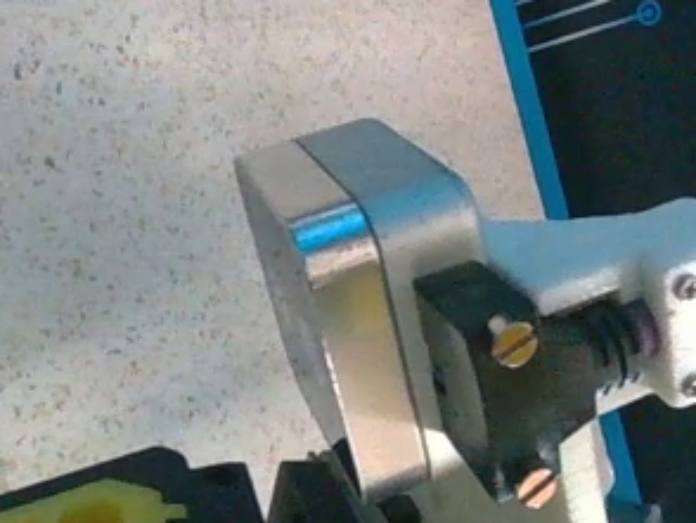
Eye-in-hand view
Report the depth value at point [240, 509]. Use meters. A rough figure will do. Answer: 0.16 meters
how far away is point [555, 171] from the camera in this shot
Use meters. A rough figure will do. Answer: 0.69 meters
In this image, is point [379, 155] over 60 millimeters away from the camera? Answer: Yes
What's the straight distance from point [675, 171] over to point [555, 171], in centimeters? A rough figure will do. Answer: 9 centimeters
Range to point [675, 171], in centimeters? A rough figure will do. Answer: 64 centimeters
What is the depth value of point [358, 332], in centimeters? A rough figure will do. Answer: 11 centimeters
